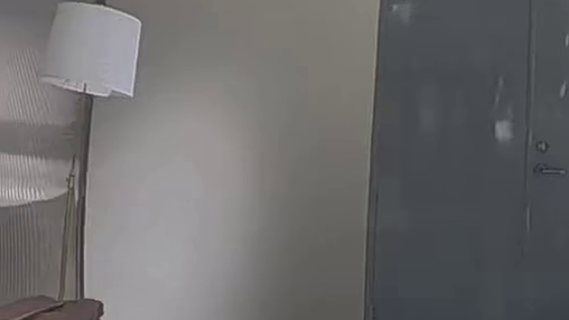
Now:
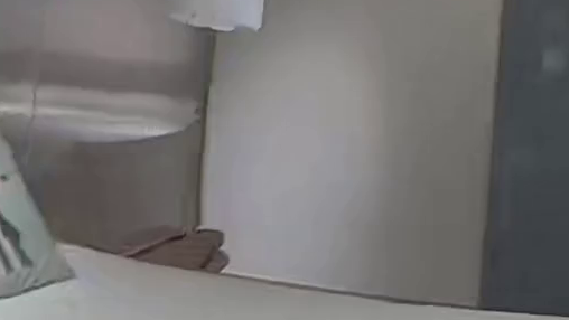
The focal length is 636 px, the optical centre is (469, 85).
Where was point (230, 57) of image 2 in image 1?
[105, 122]
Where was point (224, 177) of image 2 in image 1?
[101, 244]
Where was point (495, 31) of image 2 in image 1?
[371, 96]
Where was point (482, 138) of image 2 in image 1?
[359, 202]
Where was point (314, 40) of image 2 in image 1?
[190, 105]
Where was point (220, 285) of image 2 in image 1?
out of view
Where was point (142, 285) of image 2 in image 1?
out of view
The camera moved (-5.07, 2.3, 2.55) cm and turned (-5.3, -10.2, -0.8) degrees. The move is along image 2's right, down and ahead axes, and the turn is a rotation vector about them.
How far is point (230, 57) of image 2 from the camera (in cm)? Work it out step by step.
In image 1: (105, 122)
Lens distortion: too large to triangulate
Estimated depth ≈ 293.8 cm
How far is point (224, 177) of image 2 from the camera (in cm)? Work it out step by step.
In image 1: (101, 244)
Lens distortion: too large to triangulate
Estimated depth ≈ 290.6 cm
